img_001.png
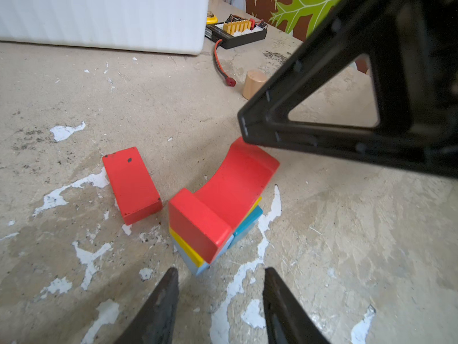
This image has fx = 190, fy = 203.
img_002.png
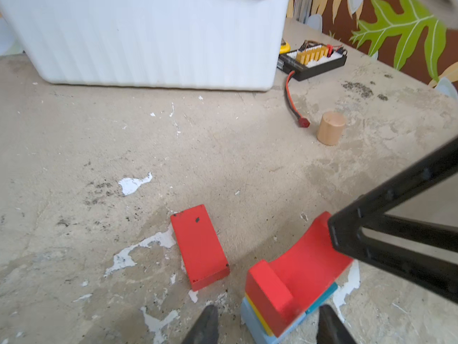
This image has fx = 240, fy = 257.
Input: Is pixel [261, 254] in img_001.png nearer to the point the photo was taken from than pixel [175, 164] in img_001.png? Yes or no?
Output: Yes
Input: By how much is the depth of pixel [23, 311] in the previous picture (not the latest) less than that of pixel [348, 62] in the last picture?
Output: 0.365m
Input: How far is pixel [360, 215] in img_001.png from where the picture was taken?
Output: Approx. 0.202m
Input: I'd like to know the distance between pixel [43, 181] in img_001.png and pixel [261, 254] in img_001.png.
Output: Approx. 0.186m
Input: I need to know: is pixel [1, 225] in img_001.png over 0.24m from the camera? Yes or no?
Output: No
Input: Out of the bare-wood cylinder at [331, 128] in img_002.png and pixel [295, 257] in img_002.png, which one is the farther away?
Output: The bare-wood cylinder at [331, 128] in img_002.png
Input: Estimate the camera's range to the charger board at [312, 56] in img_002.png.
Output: Approx. 0.431m
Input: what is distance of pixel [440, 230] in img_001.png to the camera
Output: Approx. 0.214m
